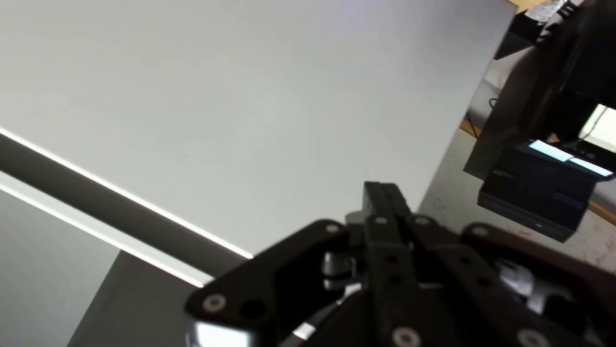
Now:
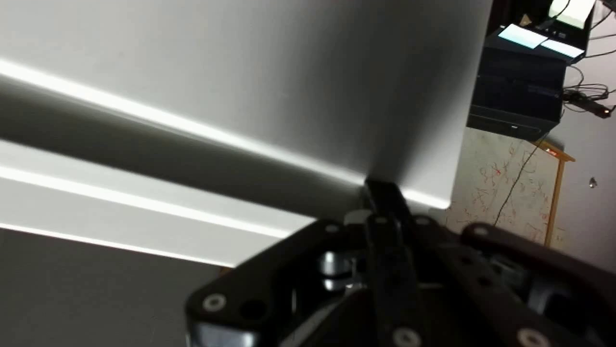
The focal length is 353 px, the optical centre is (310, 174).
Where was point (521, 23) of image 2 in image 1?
[548, 140]
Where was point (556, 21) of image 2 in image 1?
[584, 142]
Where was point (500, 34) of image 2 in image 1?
[530, 145]
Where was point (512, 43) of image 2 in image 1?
[542, 153]
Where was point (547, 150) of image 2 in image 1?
out of view
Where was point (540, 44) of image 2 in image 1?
[569, 159]
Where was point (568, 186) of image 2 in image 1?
out of view
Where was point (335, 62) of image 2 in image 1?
hidden
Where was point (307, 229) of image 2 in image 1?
on the gripper
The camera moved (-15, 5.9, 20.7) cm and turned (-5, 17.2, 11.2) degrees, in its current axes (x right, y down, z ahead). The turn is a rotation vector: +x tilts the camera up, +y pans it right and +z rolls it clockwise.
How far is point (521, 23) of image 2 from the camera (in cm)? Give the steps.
In image 1: (548, 140)
Lens distortion: small
With the camera's turn undone = (548, 140) rotated by (5, -17.2, -11.2) degrees = (407, 84)
Shift in x = 407 - 521 = -114 px
Pixels from centre = 407 - 310 = 97 px
Depth = (focal length × move right - pixels from centre × move ahead) / shift = (353 × (-15) - 97 × 20.7) / (-114) = (-5295 - 2007.9) / (-114) = -7302.9 / (-114) = 64.1 cm
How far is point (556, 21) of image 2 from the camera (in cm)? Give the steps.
In image 1: (584, 142)
Lens distortion: small
With the camera's turn undone = (584, 142) rotated by (5, -17.2, -11.2) degrees = (434, 82)
Shift in x = 434 - 556 = -122 px
Pixels from centre = 434 - 310 = 124 px
Depth = (focal length × move right - pixels from centre × move ahead) / shift = (353 × (-15) - 124 × 20.7) / (-122) = (-5295 - 2566.8) / (-122) = -7861.8 / (-122) = 64.4 cm
